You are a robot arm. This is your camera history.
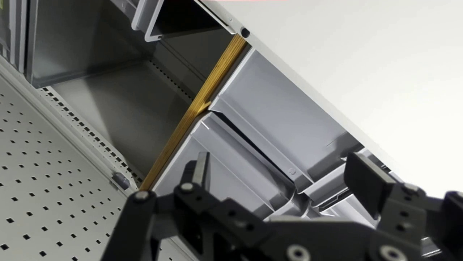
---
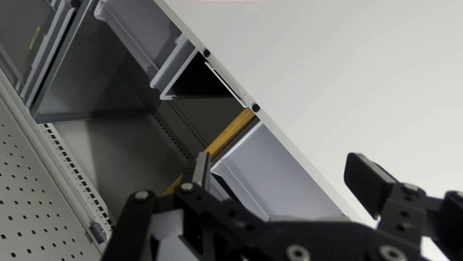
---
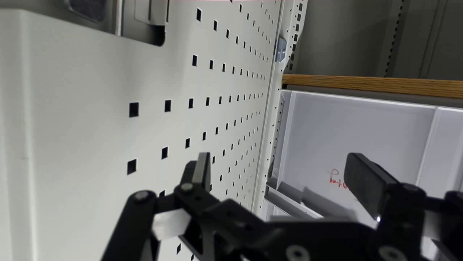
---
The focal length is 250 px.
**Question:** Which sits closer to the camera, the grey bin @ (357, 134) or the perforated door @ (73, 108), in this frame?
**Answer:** The perforated door

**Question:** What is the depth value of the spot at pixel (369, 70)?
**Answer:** 93.3 centimeters

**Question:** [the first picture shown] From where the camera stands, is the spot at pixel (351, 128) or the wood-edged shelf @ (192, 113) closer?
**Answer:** The spot at pixel (351, 128)

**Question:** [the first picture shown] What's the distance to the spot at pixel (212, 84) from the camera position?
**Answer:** 50.7 centimeters

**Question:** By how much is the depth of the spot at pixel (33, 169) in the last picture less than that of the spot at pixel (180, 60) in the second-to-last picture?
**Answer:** 45.0 centimeters

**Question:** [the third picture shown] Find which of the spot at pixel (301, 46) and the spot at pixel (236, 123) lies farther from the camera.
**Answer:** The spot at pixel (301, 46)

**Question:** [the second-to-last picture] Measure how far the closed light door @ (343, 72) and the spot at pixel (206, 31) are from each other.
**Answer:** 25.6 centimeters

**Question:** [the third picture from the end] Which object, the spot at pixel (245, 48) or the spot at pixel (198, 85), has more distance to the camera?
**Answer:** The spot at pixel (198, 85)

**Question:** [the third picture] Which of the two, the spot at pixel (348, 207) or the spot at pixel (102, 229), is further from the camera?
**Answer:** The spot at pixel (348, 207)

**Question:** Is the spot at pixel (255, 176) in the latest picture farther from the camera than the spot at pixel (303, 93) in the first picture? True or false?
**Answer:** True

